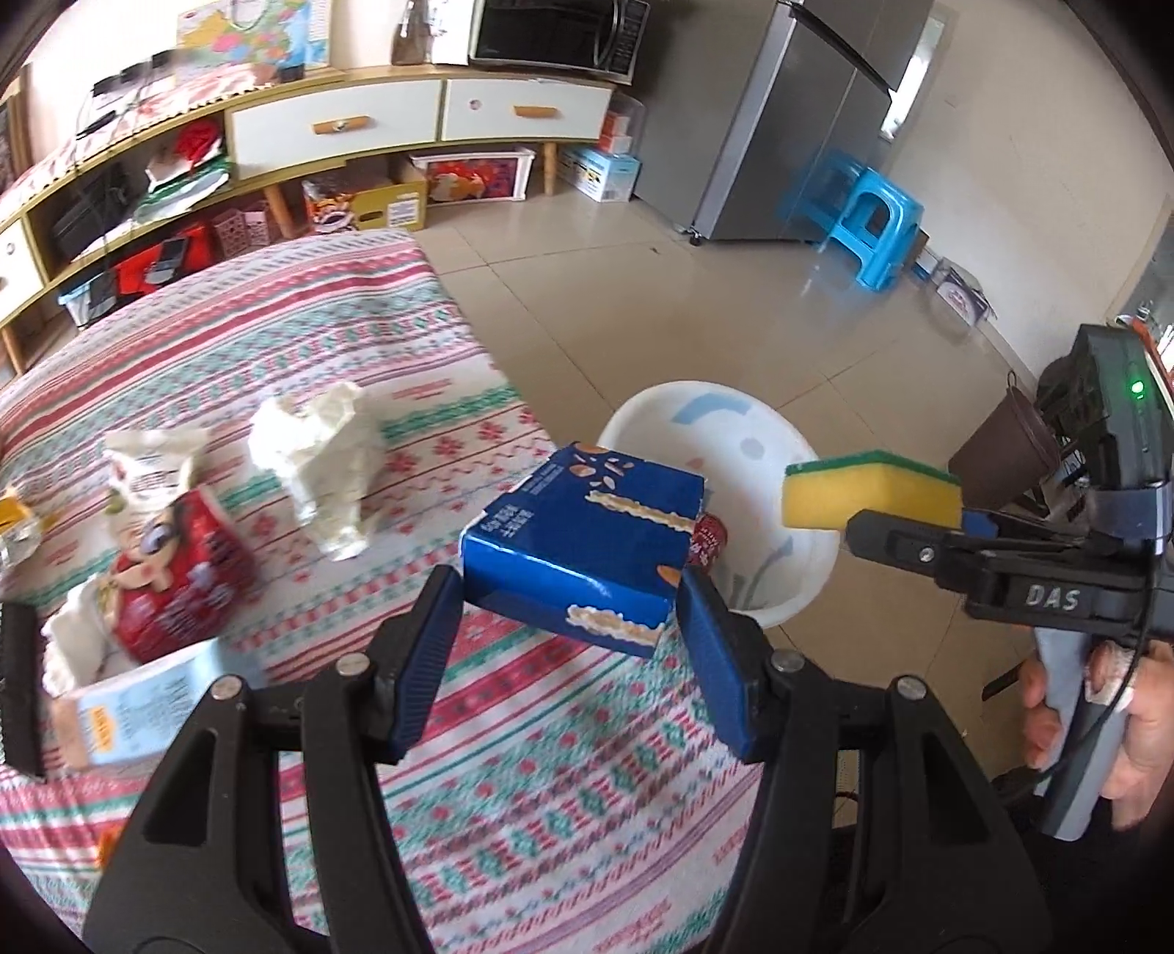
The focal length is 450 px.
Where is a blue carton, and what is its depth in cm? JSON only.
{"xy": [588, 544], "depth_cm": 11.6}
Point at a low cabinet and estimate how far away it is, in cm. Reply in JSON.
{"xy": [367, 125], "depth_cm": 70.5}
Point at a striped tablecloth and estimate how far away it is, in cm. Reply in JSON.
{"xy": [331, 353], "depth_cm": 26.3}
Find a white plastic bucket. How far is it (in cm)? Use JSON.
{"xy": [808, 558], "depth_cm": 29.8}
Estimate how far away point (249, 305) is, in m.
0.28
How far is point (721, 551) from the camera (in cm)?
41.4
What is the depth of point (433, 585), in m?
0.10
